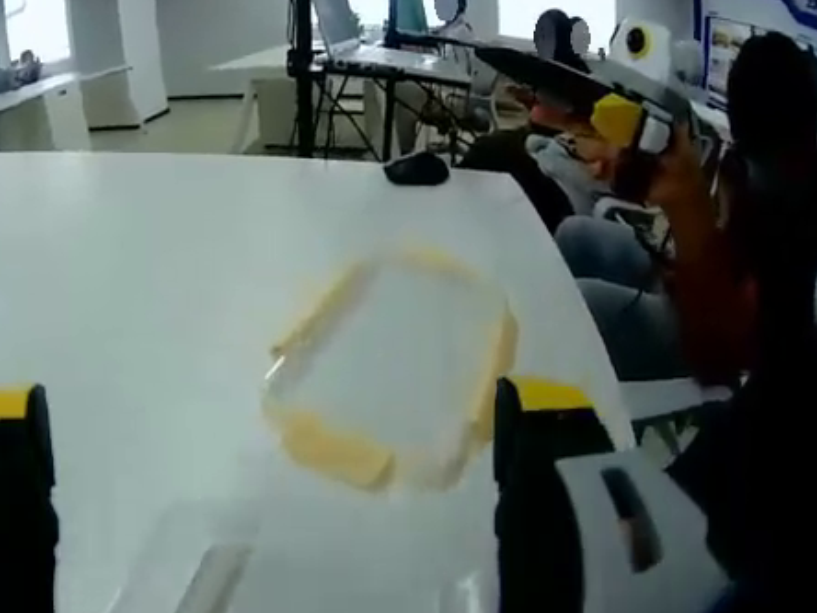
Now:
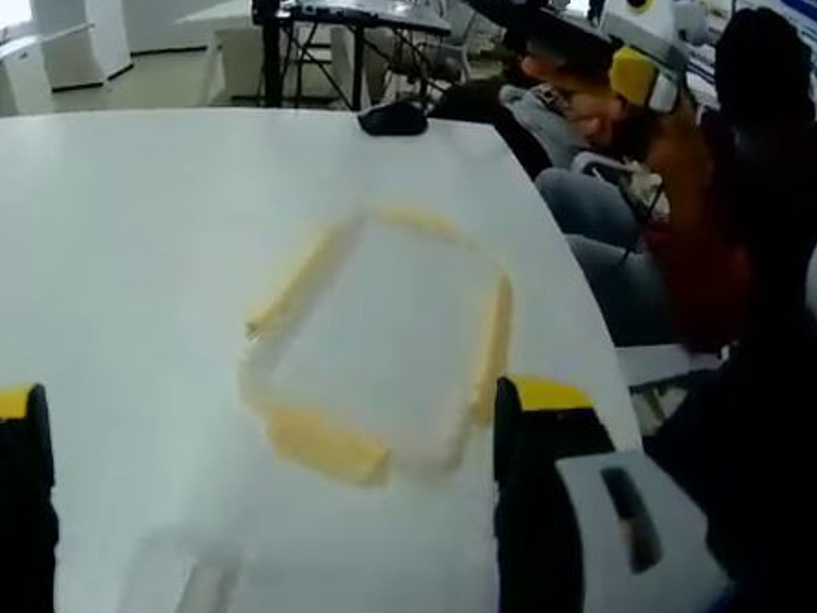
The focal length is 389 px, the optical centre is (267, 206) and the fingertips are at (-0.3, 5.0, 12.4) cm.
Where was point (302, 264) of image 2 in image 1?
[324, 298]
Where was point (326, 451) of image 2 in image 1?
[336, 459]
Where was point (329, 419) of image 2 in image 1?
[341, 431]
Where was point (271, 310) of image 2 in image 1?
[292, 336]
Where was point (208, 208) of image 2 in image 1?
[240, 247]
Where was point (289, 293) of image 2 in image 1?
[310, 323]
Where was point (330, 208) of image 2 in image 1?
[352, 251]
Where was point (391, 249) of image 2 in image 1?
[407, 287]
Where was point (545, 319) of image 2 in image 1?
[549, 350]
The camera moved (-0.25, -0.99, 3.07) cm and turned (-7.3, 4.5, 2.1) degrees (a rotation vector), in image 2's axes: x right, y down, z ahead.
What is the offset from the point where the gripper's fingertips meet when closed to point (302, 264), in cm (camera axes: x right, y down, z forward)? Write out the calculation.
Same point in image 1: (324, 298)
Lens distortion: too large to triangulate
Depth ≈ 28.4 cm
Right of the camera = (x - centre x) · depth / focal length = (302 - 267) · 28.4 / 389 = 2.6 cm
Down from the camera = (y - centre y) · depth / focal length = (264 - 206) · 28.4 / 389 = 4.2 cm
From the fingertips = (right, down, depth) - fingertips = (2.6, 4.2, 28.4) - (-0.3, 5.0, 12.4) = (2.9, -0.8, 16.0) cm
Is that point where the fingertips would close? no
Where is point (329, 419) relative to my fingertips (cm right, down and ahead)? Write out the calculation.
Same point in image 1: (341, 431)
Lens distortion: too large to triangulate
Depth ≈ 19.1 cm
Right of the camera ≈ 3.5 cm
Down from the camera ≈ 11.9 cm
From the fingertips = (right, down, depth) - fingertips = (3.5, 11.9, 19.1) - (-0.3, 5.0, 12.4) = (3.8, 6.9, 6.7) cm
Is that point where the fingertips would close? no
